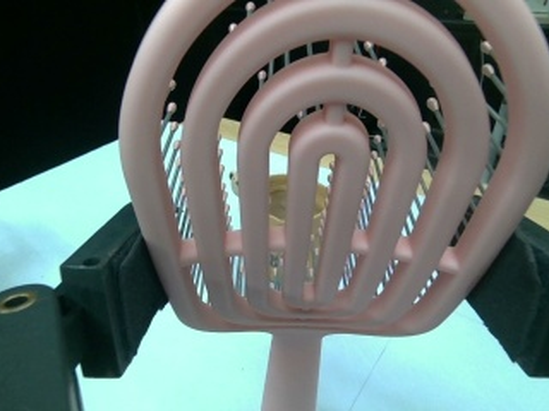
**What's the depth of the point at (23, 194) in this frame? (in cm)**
49.2 cm, roughly.

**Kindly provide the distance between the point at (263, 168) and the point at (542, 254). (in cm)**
That's roughly 5.5 cm.

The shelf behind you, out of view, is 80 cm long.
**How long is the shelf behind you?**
The shelf behind me is 80 cm long.

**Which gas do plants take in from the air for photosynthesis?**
Carbon dioxide

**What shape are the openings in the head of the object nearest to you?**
They are curved slots, nested inside one another like arches.

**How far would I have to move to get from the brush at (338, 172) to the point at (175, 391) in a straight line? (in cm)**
~24.6 cm

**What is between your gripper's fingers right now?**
A pink vented hairbrush

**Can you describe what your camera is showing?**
A pink vented hairbrush is held up close between dark gripper fingers, with a pale surface and a dark background behind it.

